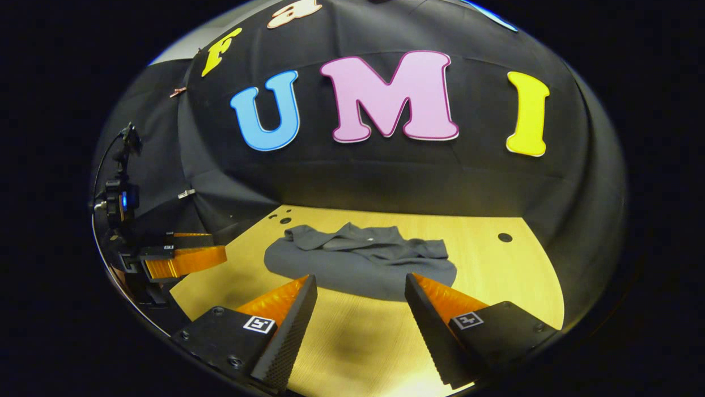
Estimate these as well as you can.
1. How far does the camera sit from the spot at pixel (x=281, y=319) in mm? Answer in JSON.
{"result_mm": 78}
2. what depth is the spot at pixel (x=268, y=84) at
(Unit: mm) Answer in JSON.
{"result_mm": 446}
3. how far is the spot at pixel (x=372, y=302) from the spot at pixel (x=309, y=260) in real life
(Unit: mm) Answer in JSON.
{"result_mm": 229}
